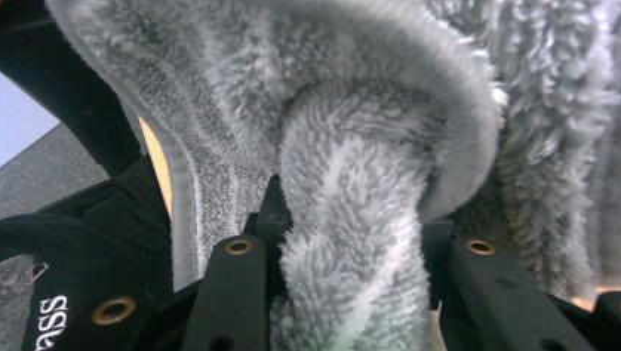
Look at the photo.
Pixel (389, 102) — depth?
It's about 2.8 inches away.
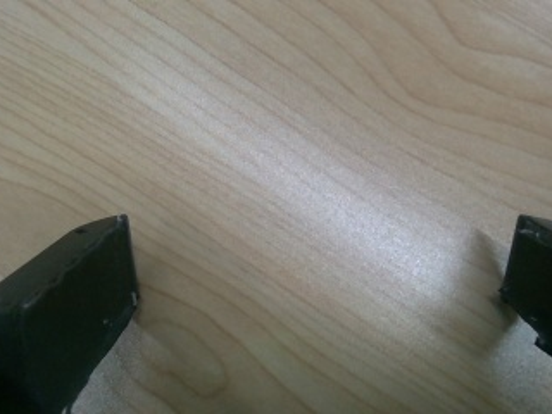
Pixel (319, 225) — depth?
It's about 3.9 inches away.
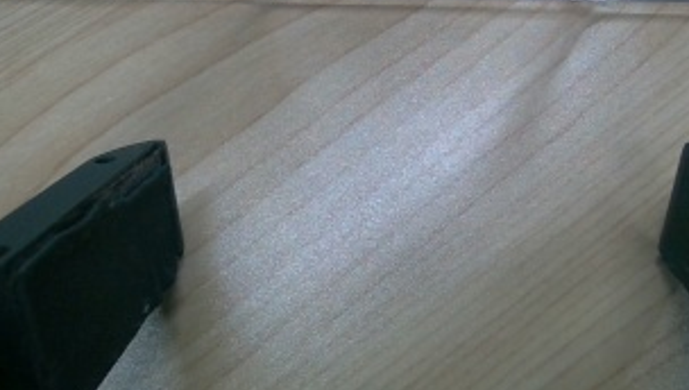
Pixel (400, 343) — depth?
It's about 3.6 inches away.
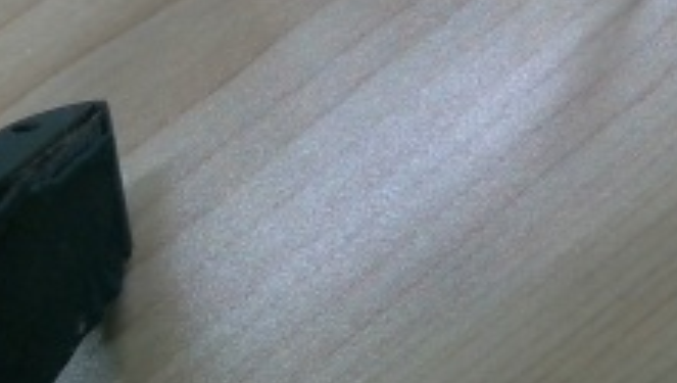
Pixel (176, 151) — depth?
It's about 4.1 inches away.
